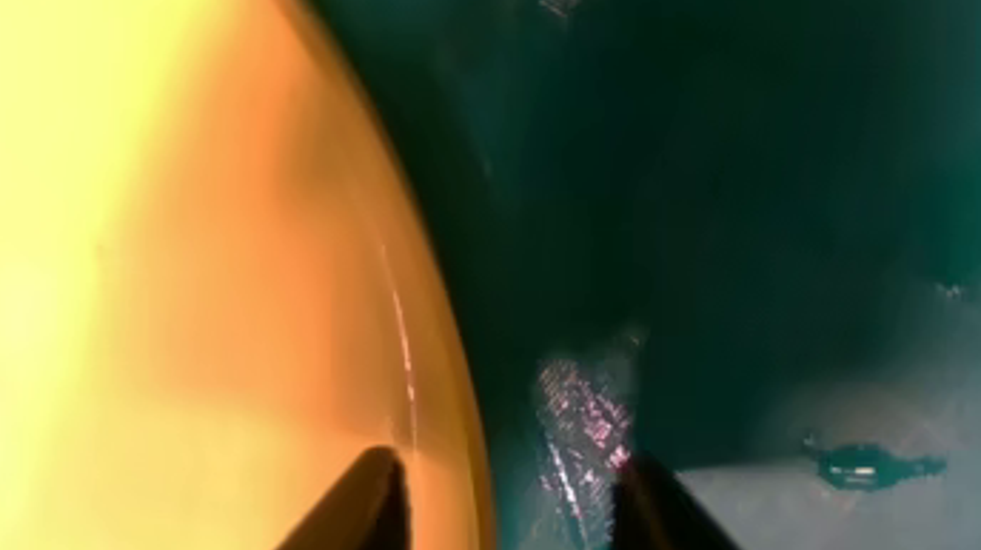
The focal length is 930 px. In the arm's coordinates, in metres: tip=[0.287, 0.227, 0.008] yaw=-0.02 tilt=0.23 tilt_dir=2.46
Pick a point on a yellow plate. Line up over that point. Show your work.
Yellow plate: pixel (21, 292)
Where the gripper would land: (524, 431)
Error right in the image ≈ -0.063 m
Error up in the image ≈ 0.013 m
Image right, in the arm's axes = (cos(yaw), sin(yaw)) = (cos(-0.02), sin(-0.02)) = (1.000, -0.020)
Image up, in the arm's axes = (-sin(yaw), cos(yaw)) = (0.020, 1.000)
Move = error right × image right + error up × image up = -0.063 × (1.000, -0.020) + 0.013 × (0.020, 1.000) = (-0.063, 0.014) m
Goal = tip + move = (0.287, 0.227) + (-0.063, 0.014) = (0.224, 0.241) m
Distance to move = √((-0.063)² + 0.014²) = 0.065 m
Lined up before the move (within 0.02 m)? 0.065 ≥ 0.02, so no
